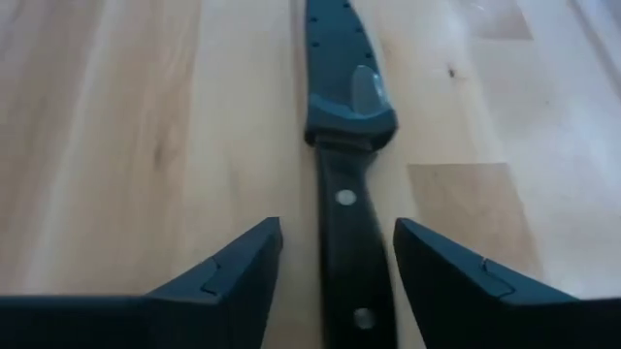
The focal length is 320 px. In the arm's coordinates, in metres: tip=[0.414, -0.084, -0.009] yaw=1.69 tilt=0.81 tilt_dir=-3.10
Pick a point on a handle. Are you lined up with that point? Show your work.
Handle: pixel (345, 223)
Where the gripper would land if lowered vertically: (341, 232)
Error right in the image ~ -0.001 m
Error up in the image ~ -0.001 m
Image right, in the arm's axes = (cos(yaw), sin(yaw)) = (cos(1.69), sin(1.69)) = (-0.119, 0.993)
Image up, in the arm's axes = (-sin(yaw), cos(yaw)) = (-0.993, -0.119)
Move = error right * image right + error up * image up = -0.001 * (-0.119, 0.993) + (-0.001) * (-0.993, -0.119) = (0.001, -0.001) m
Goal = tip + move = (0.414, -0.084) + (0.001, -0.001) = (0.415, -0.085) m
Distance to move = sqrt(0.001**2 + (-0.001)**2) = 0.001 m
Lined up (within 0.02 m)? 0.001 < 0.02, so yes
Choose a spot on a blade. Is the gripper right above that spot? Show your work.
Blade: pixel (339, 58)
Where the gripper would land if lowered vertically: (341, 232)
Error right in the image ~ -0.001 m
Error up in the image ~ 0.070 m
Image right, in the arm's axes = (cos(yaw), sin(yaw)) = (cos(1.69), sin(1.69)) = (-0.119, 0.993)
Image up, in the arm's axes = (-sin(yaw), cos(yaw)) = (-0.993, -0.119)
Move = error right * image right + error up * image up = -0.001 * (-0.119, 0.993) + 0.070 * (-0.993, -0.119) = (-0.069, -0.009) m
Goal = tip + move = (0.414, -0.084) + (-0.069, -0.009) = (0.345, -0.093) m
Distance to move = sqrt((-0.069)**2 + (-0.009)**2) = 0.070 m
Lined up (within 0.02 m)? 0.070 >= 0.02, so no
